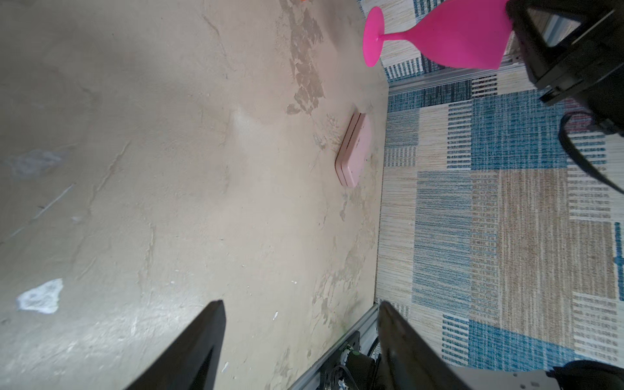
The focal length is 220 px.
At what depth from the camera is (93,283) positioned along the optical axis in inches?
5.41

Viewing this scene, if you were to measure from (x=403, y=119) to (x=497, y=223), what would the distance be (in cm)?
41.4

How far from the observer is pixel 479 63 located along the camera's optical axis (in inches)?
10.86

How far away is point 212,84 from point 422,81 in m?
0.783

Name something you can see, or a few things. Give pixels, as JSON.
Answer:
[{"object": "pink wine glass", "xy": [456, 36]}]

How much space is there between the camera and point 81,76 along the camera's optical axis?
0.427ft

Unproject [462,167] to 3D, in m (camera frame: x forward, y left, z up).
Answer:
(0.669, -0.493, 0.064)

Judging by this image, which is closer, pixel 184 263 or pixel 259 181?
pixel 184 263

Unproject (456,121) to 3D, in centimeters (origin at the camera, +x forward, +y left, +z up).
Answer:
(69.4, -49.4, 20.2)

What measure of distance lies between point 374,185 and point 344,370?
1.418 feet

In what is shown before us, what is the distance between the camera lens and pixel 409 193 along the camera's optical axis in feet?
2.436

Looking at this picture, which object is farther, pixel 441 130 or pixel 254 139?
pixel 441 130

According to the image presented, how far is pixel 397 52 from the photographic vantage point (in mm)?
665

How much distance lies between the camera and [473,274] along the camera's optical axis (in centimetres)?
61.9

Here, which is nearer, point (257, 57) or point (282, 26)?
point (257, 57)

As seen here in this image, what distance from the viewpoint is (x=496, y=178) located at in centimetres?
61.9

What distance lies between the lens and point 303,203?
33.5cm

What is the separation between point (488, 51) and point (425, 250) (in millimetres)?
572
